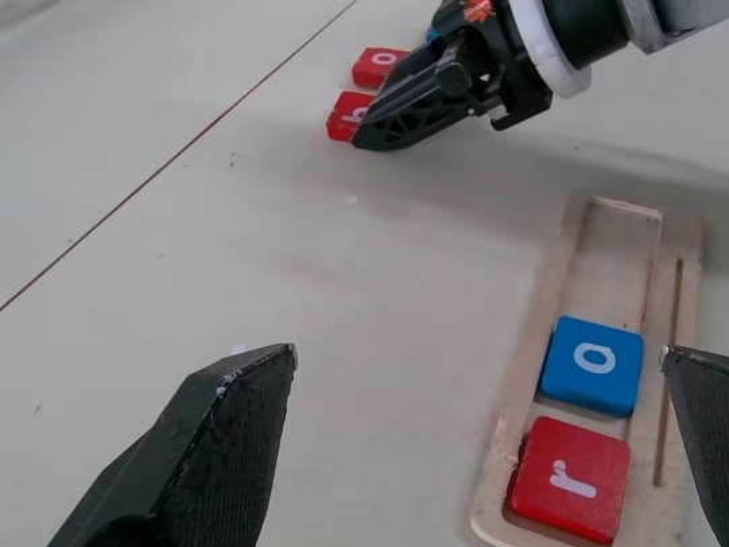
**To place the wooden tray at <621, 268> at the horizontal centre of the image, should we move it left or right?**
Left

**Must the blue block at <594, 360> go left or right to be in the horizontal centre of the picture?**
Left

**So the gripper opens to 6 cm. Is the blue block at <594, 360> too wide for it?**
Nope

